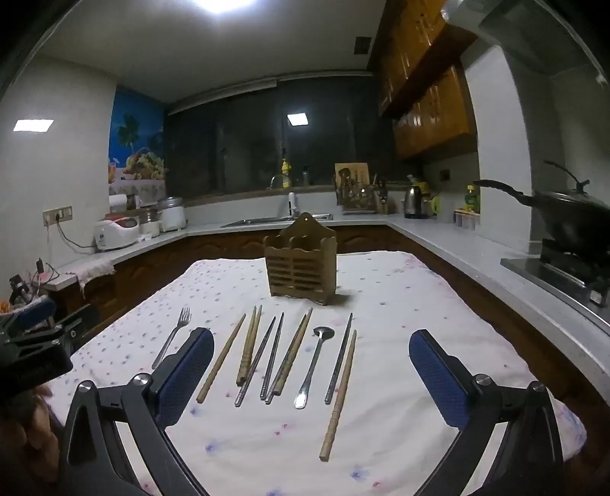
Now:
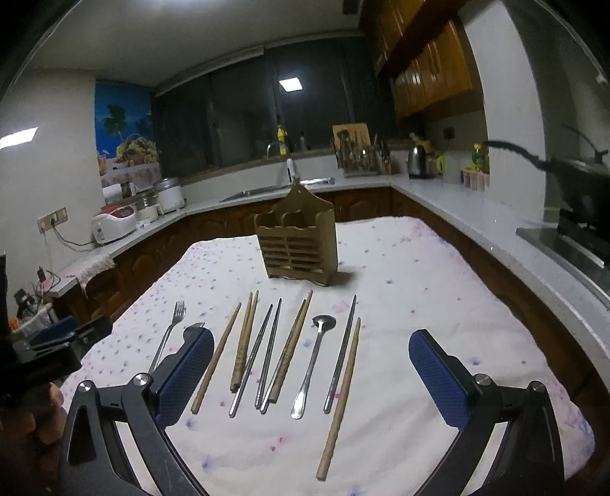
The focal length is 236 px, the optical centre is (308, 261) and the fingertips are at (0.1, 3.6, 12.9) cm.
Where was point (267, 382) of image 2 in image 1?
[271, 378]
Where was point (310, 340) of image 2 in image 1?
[310, 347]
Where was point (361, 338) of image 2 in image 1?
[357, 346]
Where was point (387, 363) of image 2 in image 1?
[382, 366]
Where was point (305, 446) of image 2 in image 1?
[308, 431]
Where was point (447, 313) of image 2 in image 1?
[435, 328]
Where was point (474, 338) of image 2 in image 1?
[461, 349]
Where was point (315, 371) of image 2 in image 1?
[316, 371]
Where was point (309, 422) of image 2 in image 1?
[312, 411]
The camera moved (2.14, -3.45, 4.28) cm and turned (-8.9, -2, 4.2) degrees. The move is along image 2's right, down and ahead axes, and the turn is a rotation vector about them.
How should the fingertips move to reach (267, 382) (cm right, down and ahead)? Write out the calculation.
Same point in image 1: (271, 378)
Lens distortion: noticeable, but triangulation still works here
With the camera's turn undone = (271, 378) rotated by (8.9, 2, -4.2) degrees = (288, 337)
Shift in y = 337 - 382 = -45 px
Pixels from centre = 337 - 261 = 76 px
Depth = (focal length * move down - pixels from centre * move ahead) / shift = (236 * (-3.45) - 76 * 4.28) / (-45) = (-814.2 - 325.28) / (-45) = -1139.48 / (-45) = 25.3 cm
Right of the camera ≈ -5.0 cm
Down from the camera ≈ 14.5 cm
From the fingertips = (right, down, depth) - fingertips = (-5.0, 14.5, 25.3) - (0.1, 3.6, 12.9) = (-5.1, 10.9, 12.4) cm
Between the fingers? no
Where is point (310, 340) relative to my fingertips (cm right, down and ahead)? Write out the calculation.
Same point in image 1: (310, 347)
Lens distortion: small
With the camera's turn undone = (310, 347) rotated by (8.9, 2, -4.2) degrees = (323, 307)
Shift in y = 307 - 340 = -33 px
Pixels from centre = 307 - 261 = 46 px
Depth = (focal length * move down - pixels from centre * move ahead) / shift = (236 * (-3.45) - 46 * 4.28) / (-33) = (-814.2 - 196.88) / (-33) = -1011.08 / (-33) = 30.6 cm
Right of the camera ≈ 0.2 cm
Down from the camera ≈ 10.8 cm
From the fingertips = (right, down, depth) - fingertips = (0.2, 10.8, 30.6) - (0.1, 3.6, 12.9) = (0.1, 7.2, 17.7) cm
Between the fingers? no
